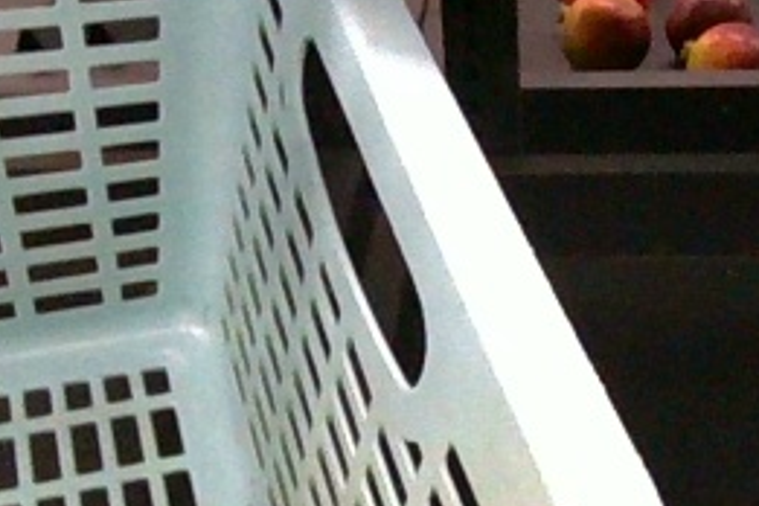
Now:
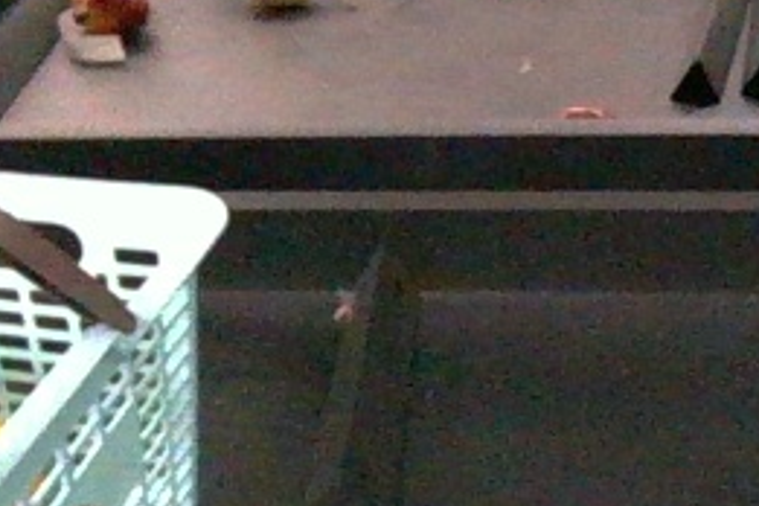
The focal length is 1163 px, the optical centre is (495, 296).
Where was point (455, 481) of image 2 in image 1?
out of view
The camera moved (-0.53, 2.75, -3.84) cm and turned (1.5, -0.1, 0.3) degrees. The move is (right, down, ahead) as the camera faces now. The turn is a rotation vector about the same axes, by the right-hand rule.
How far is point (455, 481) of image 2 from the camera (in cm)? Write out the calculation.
Same point in image 1: out of view, so can't triangulate
Depth: about 68.3 cm
